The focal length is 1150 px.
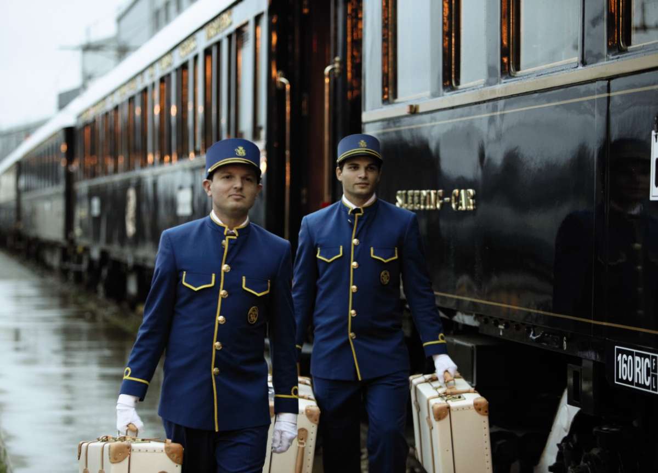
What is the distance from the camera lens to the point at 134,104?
15039 millimetres

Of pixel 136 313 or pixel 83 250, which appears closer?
pixel 136 313

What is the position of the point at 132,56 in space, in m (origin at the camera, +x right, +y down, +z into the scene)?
(-2.62, -2.39, 15.30)

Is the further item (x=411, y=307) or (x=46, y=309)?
(x=46, y=309)

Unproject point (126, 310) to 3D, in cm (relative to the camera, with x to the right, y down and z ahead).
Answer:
(-300, 109, 1702)

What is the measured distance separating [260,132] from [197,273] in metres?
5.01

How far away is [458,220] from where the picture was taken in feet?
18.7

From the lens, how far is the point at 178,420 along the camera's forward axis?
3.86m

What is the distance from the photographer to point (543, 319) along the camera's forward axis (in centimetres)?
491

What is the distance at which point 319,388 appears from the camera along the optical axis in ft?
16.2

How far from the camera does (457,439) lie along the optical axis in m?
4.69

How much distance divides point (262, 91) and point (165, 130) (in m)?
4.28

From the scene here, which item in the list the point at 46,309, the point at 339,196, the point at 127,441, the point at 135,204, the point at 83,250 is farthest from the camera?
the point at 83,250

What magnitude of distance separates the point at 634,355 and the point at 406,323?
8.15 feet

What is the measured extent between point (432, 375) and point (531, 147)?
3.58ft

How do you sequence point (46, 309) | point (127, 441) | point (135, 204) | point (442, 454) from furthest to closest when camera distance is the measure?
point (46, 309) > point (135, 204) > point (442, 454) > point (127, 441)

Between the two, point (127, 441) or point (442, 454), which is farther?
point (442, 454)

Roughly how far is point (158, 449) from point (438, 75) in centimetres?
295

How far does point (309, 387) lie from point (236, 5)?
17.3 feet

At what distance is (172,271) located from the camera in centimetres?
392

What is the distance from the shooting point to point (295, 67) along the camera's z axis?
28.4 ft

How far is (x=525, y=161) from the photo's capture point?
5.10m

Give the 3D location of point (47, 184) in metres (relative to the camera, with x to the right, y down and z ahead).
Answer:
(-6.88, -1.28, 28.16)
